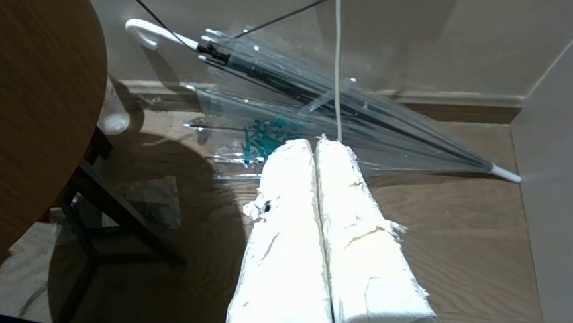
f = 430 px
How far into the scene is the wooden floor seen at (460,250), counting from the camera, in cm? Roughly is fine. 74
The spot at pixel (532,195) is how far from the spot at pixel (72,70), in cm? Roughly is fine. 74
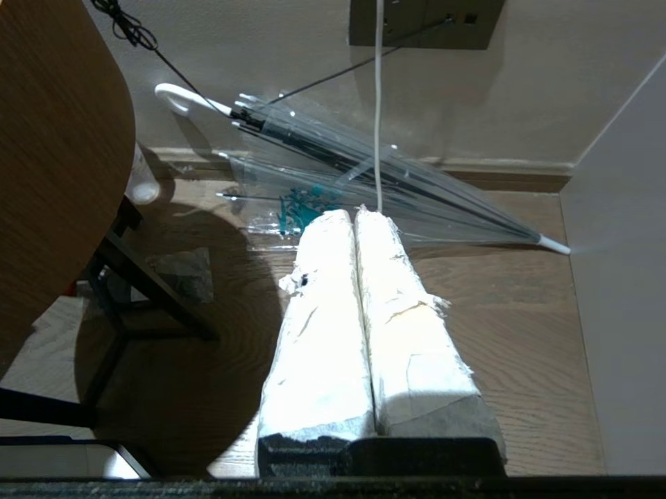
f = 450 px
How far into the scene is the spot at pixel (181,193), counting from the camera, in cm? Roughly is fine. 82
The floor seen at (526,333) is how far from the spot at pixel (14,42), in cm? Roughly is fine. 75
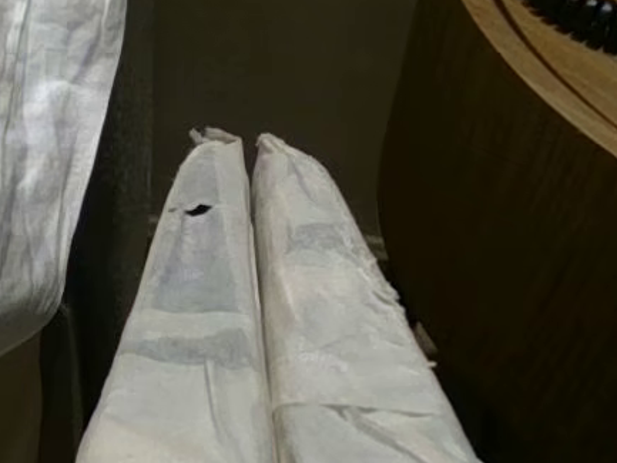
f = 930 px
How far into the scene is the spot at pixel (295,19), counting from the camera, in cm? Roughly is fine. 76
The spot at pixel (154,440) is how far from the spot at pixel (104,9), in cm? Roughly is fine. 26
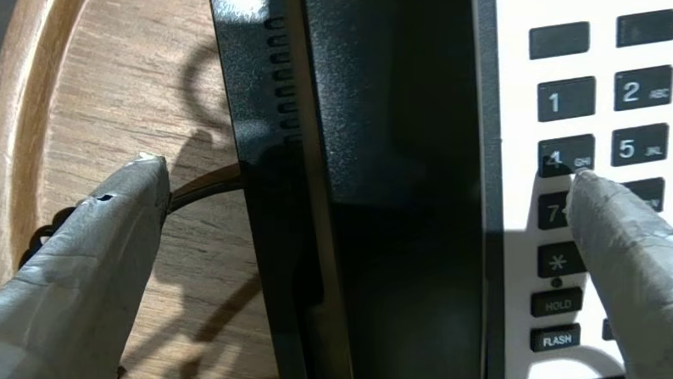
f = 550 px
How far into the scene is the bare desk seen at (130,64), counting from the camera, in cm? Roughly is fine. 19
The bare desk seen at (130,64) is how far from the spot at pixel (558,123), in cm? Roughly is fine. 14
